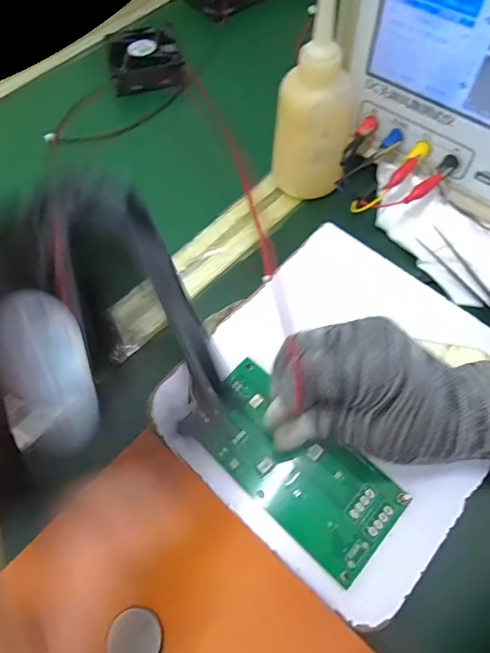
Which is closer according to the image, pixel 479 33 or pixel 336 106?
pixel 479 33

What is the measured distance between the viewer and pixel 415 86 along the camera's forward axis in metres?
0.333

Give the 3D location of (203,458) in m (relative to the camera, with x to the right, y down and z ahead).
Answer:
(-0.026, 0.082, 0.275)

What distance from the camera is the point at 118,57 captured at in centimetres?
46.6

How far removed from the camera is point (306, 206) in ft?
1.290

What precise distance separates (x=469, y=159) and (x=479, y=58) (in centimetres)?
7.1

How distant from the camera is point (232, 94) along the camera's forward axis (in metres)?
0.542

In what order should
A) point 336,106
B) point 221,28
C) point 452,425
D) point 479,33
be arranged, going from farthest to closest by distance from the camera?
point 221,28 → point 336,106 → point 479,33 → point 452,425

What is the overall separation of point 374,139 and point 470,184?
0.297 ft

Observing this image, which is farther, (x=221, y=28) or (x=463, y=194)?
(x=221, y=28)

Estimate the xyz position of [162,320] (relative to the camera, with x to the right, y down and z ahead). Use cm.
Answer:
(-6.5, -0.5, 34.8)

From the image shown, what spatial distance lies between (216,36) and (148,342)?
41.1 cm

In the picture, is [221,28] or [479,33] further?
[221,28]

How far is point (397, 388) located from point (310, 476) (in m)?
0.090

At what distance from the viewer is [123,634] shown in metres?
0.227

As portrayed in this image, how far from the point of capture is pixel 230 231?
15.07 inches

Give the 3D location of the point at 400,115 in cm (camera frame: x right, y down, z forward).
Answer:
(12.6, -17.1, 35.6)

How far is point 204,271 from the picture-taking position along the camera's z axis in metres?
0.367

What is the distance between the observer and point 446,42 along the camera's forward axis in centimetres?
29.8

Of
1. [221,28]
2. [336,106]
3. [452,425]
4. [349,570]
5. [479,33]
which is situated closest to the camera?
[452,425]

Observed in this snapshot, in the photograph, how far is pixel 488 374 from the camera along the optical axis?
0.252m

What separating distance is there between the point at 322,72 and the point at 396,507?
0.963 feet

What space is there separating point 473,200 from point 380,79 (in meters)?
0.122
